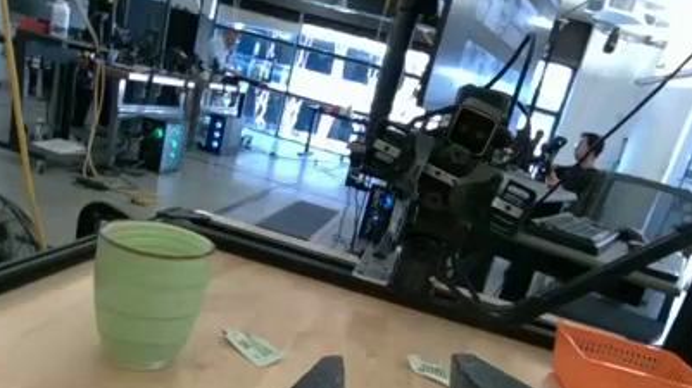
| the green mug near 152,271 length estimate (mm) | 122 |
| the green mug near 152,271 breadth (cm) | 7.9 |
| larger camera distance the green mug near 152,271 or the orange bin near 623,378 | orange bin |
